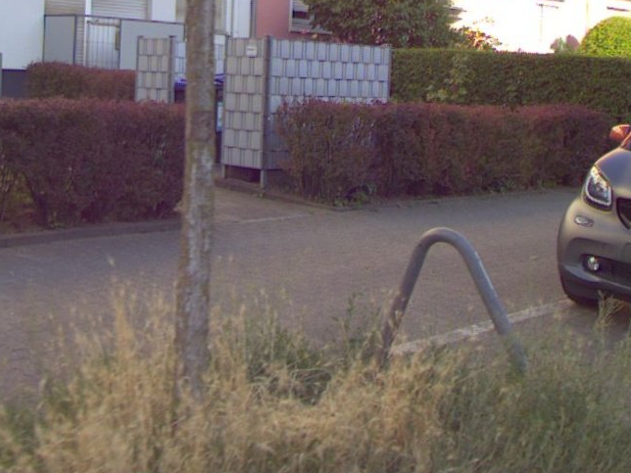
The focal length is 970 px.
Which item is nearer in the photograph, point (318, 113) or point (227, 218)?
point (227, 218)

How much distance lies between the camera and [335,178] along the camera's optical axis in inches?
404

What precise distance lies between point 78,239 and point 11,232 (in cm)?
53

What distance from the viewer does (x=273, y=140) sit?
35.4 feet

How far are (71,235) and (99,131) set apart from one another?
828mm

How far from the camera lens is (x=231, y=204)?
31.7ft

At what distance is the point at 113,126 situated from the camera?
7.85m

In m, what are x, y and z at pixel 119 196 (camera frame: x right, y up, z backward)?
(-1.70, 0.32, -8.32)

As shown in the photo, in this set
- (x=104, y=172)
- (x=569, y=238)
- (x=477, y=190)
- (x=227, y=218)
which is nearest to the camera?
(x=569, y=238)

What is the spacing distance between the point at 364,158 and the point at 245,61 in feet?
5.84

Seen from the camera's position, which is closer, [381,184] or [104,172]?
[104,172]

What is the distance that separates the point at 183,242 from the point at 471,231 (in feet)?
9.17

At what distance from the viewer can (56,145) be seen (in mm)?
7348

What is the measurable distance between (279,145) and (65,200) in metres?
3.53

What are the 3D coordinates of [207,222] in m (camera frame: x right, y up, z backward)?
(-0.96, 0.11, -8.64)

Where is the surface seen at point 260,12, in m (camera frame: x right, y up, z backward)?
(-1.09, 4.29, -19.12)

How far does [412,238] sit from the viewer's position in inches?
340

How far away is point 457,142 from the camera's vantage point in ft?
37.2

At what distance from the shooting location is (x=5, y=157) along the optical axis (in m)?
7.17

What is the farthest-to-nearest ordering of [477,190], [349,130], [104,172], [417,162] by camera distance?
[477,190]
[417,162]
[349,130]
[104,172]

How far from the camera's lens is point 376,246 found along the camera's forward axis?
820 centimetres

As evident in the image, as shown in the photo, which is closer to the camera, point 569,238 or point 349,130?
point 569,238

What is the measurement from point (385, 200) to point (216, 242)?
3.04 meters
